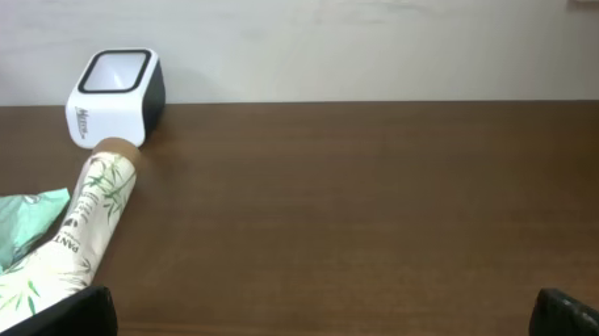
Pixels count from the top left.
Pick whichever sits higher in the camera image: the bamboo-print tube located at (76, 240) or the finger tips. the bamboo-print tube located at (76, 240)
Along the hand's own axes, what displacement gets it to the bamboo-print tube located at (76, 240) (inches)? left: 7.1 in, down: 4.6 in, forward: 7.2 in
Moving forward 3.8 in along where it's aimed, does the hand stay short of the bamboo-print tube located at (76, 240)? yep
